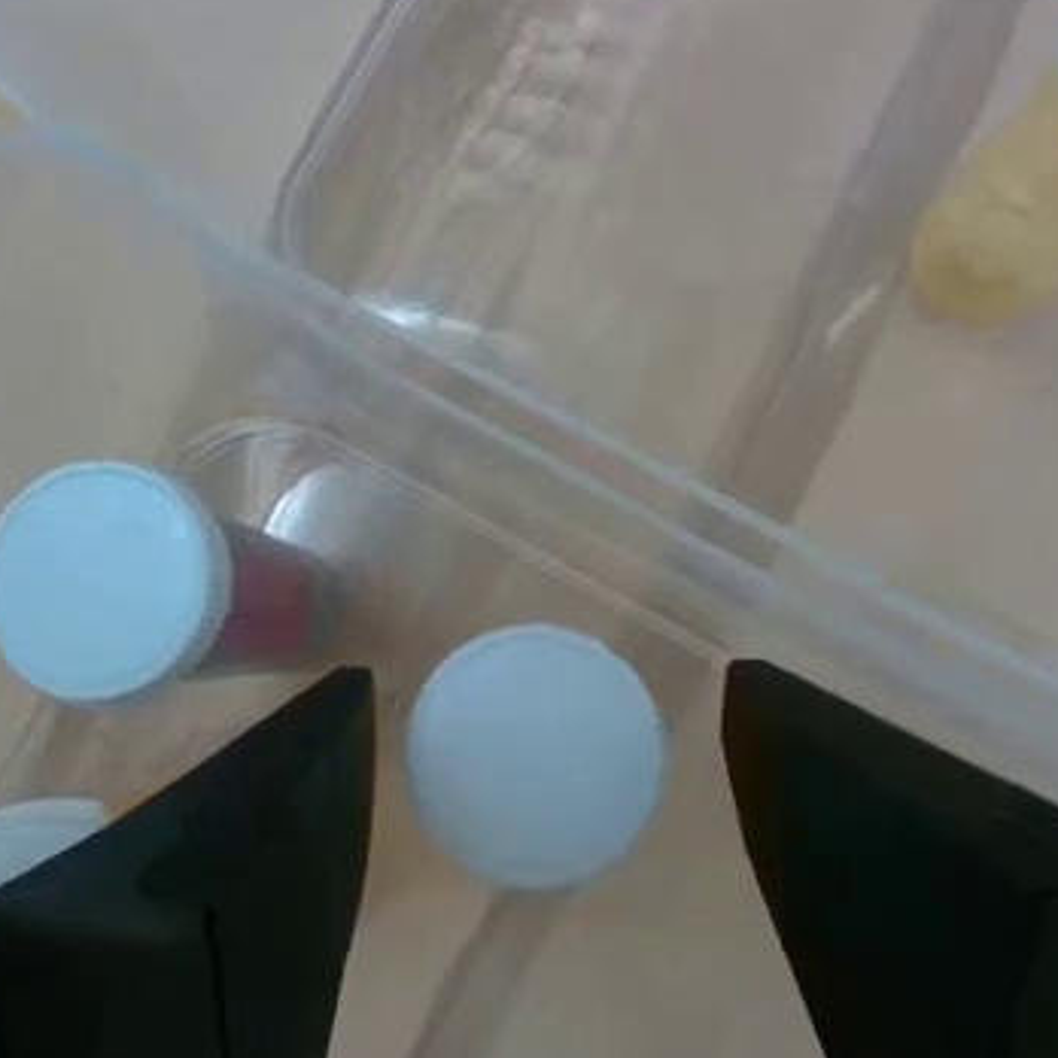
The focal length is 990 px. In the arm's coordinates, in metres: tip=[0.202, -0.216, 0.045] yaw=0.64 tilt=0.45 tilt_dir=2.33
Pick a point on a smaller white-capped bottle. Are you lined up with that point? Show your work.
Smaller white-capped bottle: at (536, 722)
Going straight down, the gripper lands at: (543, 708)
Gap right in the picture ≈ -0.001 m
Gap up in the picture ≈ 0.000 m
Picture right, in the arm's axes = (cos(yaw), sin(yaw)) = (cos(0.64), sin(0.64)) = (0.802, 0.597)
Picture up, in the arm's axes = (-sin(yaw), cos(yaw)) = (-0.597, 0.802)
Move = gap right * picture right + gap up * picture up = -0.001 * (0.802, 0.597) + 0.000 * (-0.597, 0.802) = (-0.001, -0.001) m
Goal = tip + move = (0.202, -0.216) + (-0.001, -0.001) = (0.201, -0.217) m
Distance to move = sqrt((-0.001)^2 + (-0.001)^2) = 0.001 m
Lined up (within 0.02 m)? 0.001 < 0.02, so yes
